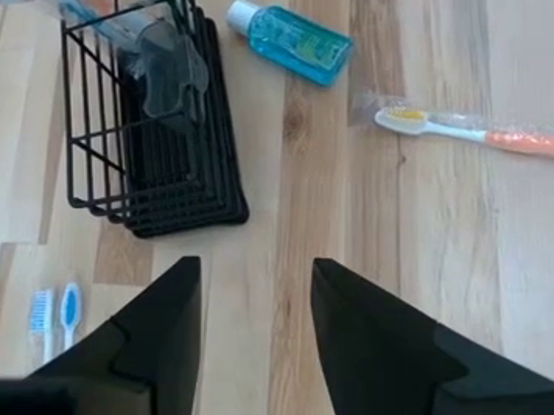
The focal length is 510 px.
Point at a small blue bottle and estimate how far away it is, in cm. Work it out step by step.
Pixel: (299, 44)
Endpoints: (229, 9), (342, 65)
Size in the image = sqrt((342 - 229)^2 + (65 - 9)^2) = 126 px
Actual size ≈ 9.2 cm
Depth = focal length * actual size / size in the image = 510 * 9.2 / 126 = 37.2 cm
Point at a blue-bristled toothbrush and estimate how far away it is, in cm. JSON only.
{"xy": [41, 314], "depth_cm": 36.0}
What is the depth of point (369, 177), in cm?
32.5
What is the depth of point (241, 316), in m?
0.329
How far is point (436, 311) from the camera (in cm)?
29.5
